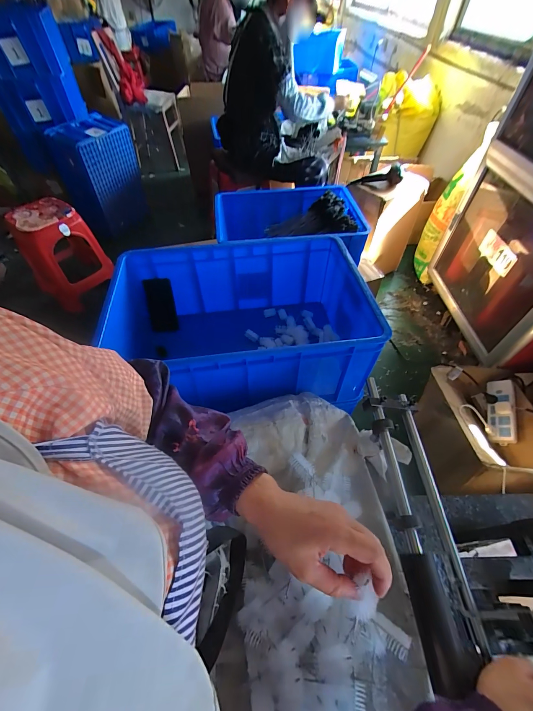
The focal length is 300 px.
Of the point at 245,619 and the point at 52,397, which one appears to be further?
the point at 245,619

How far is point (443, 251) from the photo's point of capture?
5.030ft

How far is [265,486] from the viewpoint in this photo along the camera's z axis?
312 millimetres

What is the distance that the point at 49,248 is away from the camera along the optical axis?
157.5cm

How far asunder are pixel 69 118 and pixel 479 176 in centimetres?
240.5

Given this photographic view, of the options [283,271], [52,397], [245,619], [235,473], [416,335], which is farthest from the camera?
[416,335]

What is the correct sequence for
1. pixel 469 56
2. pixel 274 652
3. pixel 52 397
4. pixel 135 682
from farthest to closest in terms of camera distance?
pixel 469 56 → pixel 274 652 → pixel 52 397 → pixel 135 682

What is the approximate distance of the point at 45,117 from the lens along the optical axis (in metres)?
1.97

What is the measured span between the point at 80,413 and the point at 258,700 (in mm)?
397

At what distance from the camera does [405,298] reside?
6.095ft

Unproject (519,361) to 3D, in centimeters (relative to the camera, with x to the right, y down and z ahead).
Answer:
(95.6, 2.3, 112.4)

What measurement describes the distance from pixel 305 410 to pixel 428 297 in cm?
154.9

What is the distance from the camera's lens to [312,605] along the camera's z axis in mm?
359

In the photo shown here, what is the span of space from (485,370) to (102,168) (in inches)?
101.03

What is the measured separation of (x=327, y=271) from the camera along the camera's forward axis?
0.94m

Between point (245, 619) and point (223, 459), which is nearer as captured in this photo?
point (223, 459)

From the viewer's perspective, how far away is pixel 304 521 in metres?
0.27

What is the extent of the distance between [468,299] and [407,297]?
360 mm

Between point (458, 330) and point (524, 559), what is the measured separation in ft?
4.44

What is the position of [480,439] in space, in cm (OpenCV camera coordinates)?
(71.2, 27.8, 99.1)

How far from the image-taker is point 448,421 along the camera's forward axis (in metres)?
1.03

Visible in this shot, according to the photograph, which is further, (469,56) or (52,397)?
(469,56)

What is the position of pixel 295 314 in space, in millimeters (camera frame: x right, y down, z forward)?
(95, -137, 985)
